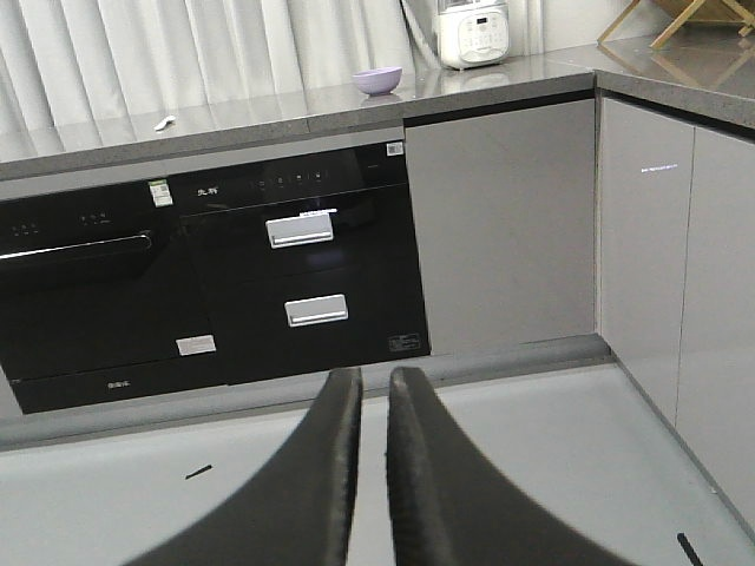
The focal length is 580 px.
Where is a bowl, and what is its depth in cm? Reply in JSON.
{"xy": [375, 81], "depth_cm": 148.4}
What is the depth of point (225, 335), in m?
1.611
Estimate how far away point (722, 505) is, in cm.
116.9
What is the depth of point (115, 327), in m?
1.583
